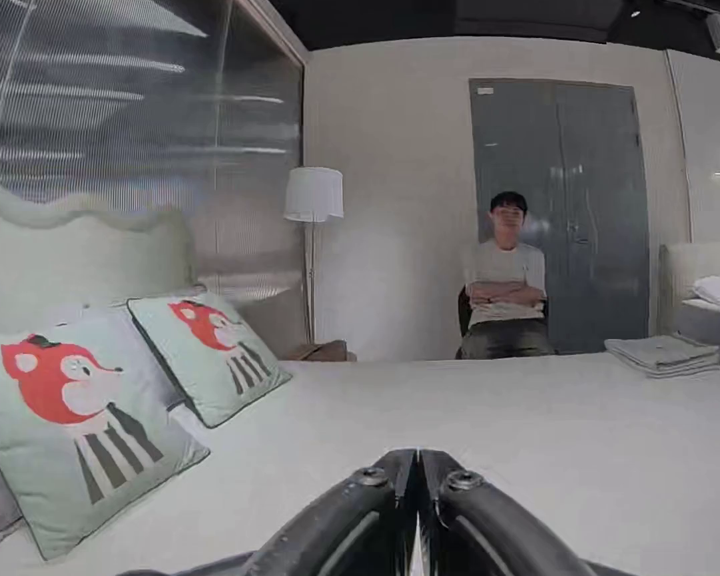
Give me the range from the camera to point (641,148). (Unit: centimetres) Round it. 236 centimetres
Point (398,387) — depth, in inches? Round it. 42 inches
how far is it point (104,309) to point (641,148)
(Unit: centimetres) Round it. 355 centimetres
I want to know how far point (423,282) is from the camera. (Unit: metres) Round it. 2.80 metres
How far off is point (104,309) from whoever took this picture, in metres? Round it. 1.03 metres
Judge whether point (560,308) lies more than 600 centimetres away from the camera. nope
